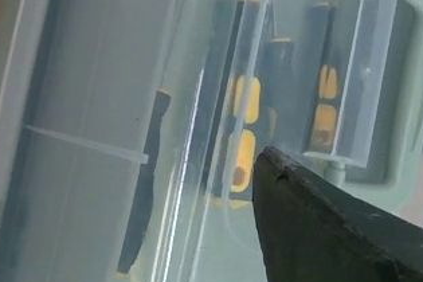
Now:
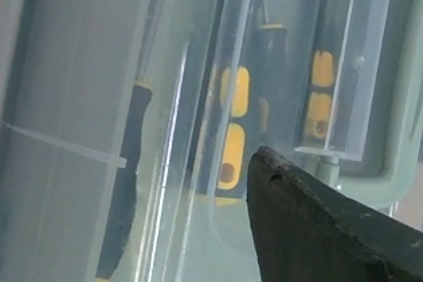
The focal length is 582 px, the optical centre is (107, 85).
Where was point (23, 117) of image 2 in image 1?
[44, 119]
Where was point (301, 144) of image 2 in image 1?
[308, 150]
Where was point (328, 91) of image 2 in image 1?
[333, 103]
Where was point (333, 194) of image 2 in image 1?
on the gripper
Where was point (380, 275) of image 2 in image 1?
on the gripper
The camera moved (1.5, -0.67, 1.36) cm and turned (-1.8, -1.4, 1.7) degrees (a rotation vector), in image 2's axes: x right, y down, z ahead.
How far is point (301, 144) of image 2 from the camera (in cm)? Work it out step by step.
Same point in image 1: (308, 150)
Lens distortion: small
Corrected for the turn = (308, 150) rotated by (1.8, 1.4, -1.7) degrees = (325, 126)
Parallax in x = 325 - 301 = 24 px
Pixels from centre = 325 - 107 = 218 px
Depth = (focal length × move right - pixels from centre × move ahead) / parallax = (582 × 1.5 - 218 × 1.36) / 24 = (873 - 296.48) / 24 = 576.52 / 24 = 24.0 cm
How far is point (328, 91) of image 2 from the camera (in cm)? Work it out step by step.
Same point in image 1: (333, 103)
Lens distortion: small
Corrected for the turn = (333, 103) rotated by (1.8, 1.4, -1.7) degrees = (350, 78)
Parallax in x = 350 - 328 = 22 px
Pixels from centre = 350 - 107 = 243 px
Depth = (focal length × move right - pixels from centre × move ahead) / parallax = (582 × 1.5 - 243 × 1.36) / 22 = (873 - 330.48) / 22 = 542.52 / 22 = 24.7 cm
